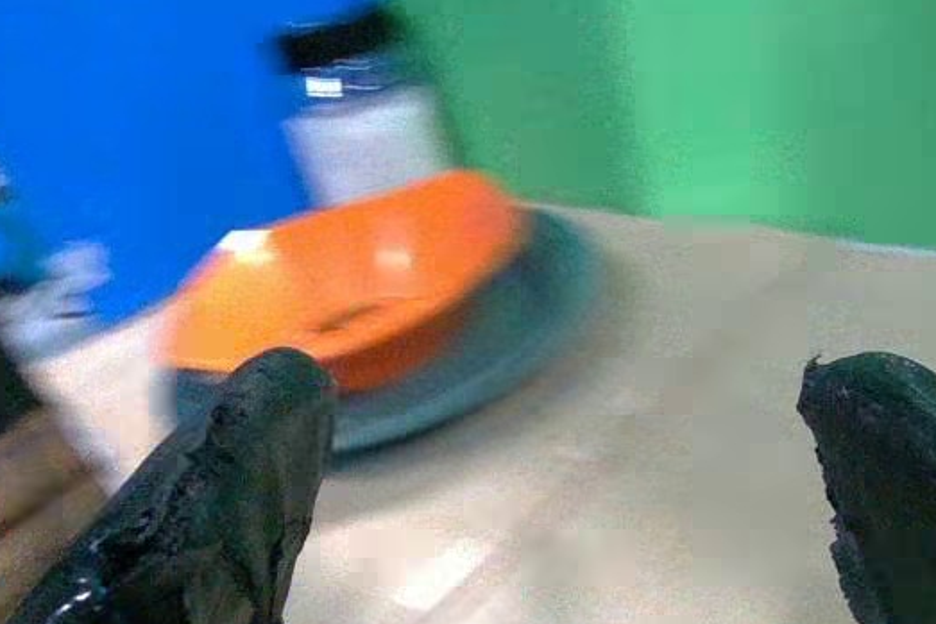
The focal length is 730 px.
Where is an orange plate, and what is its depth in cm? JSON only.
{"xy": [360, 285], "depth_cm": 40.7}
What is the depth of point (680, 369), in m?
0.308
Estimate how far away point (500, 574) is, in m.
0.239
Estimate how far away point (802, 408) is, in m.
0.099
